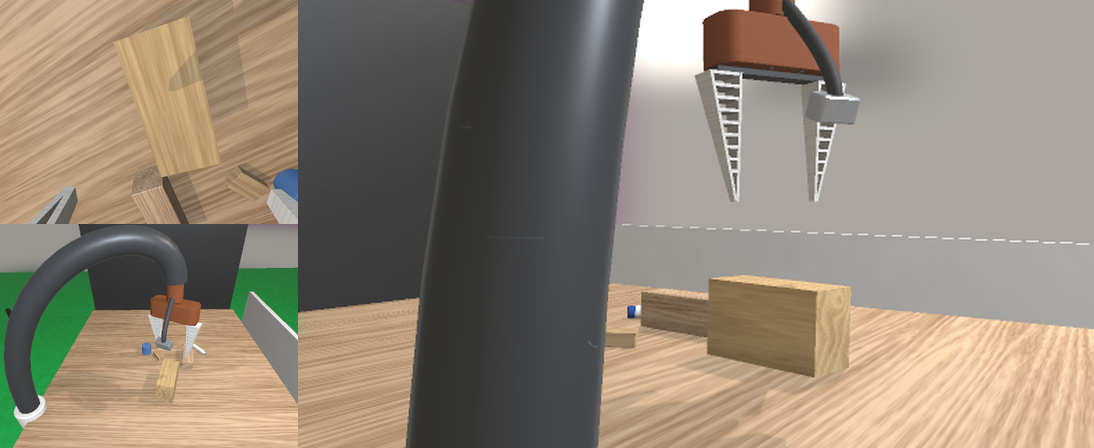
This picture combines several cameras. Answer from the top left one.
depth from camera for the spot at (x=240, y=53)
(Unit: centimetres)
20.6 centimetres
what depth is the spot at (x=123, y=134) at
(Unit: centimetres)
24.6 centimetres
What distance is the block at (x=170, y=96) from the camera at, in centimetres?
14.9 centimetres
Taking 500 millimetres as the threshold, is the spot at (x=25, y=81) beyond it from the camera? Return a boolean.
False
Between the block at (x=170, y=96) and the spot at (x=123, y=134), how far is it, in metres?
0.117 metres
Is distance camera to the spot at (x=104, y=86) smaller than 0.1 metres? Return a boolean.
False
